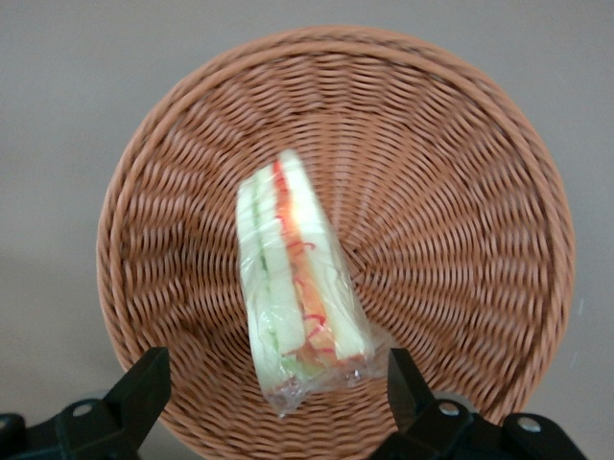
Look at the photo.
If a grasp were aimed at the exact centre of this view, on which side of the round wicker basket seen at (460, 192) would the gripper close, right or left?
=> left
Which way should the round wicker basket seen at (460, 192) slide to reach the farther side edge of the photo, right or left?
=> left
